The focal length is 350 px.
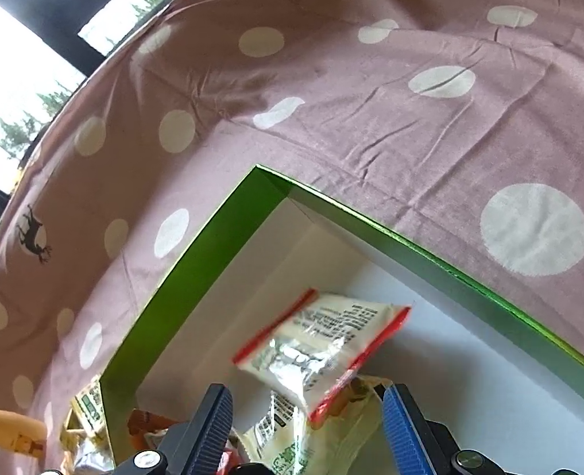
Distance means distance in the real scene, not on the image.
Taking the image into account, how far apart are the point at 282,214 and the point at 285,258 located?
0.036 meters

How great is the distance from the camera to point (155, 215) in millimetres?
475

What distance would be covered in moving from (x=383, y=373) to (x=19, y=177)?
53.78 inches

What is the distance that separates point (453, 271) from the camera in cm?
10.8

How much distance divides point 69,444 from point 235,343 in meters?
0.286

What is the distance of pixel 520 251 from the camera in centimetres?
16.9

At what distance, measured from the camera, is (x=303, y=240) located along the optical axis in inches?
10.51

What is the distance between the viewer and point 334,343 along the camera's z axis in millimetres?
158

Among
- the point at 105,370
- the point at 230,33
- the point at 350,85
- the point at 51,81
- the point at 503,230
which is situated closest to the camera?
the point at 503,230

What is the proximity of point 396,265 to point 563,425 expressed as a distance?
0.114 meters

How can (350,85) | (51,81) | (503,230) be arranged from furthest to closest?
(51,81) > (350,85) > (503,230)

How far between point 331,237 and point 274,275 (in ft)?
0.170

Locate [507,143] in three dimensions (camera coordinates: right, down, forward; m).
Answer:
(0.151, -0.074, 0.215)

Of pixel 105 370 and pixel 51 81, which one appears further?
pixel 51 81

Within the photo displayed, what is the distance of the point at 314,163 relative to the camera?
1.043 ft

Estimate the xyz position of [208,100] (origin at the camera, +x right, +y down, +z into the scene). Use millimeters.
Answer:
(-121, -203, 482)

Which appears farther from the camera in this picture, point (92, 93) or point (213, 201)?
point (92, 93)

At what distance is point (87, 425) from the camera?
0.276m

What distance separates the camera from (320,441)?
14.0 cm

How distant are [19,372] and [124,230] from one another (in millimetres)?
397

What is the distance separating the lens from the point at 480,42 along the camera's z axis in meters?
0.297

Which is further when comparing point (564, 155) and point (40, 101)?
point (40, 101)

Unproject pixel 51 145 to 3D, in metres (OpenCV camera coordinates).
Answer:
(-0.441, -0.191, 0.533)
